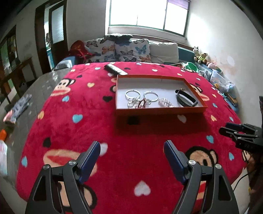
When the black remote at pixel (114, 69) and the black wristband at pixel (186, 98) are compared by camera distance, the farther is the black remote.
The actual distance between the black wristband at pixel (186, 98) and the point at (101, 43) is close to 163.7 cm.
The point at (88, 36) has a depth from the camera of 131.0 cm.
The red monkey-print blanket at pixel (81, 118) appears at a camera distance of 24.9 cm.
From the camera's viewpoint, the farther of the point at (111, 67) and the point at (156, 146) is the point at (111, 67).
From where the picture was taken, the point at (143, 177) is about 16.5 cm away.
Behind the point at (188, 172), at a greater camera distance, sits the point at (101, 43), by 124.8 cm.
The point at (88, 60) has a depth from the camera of 134.4 cm.
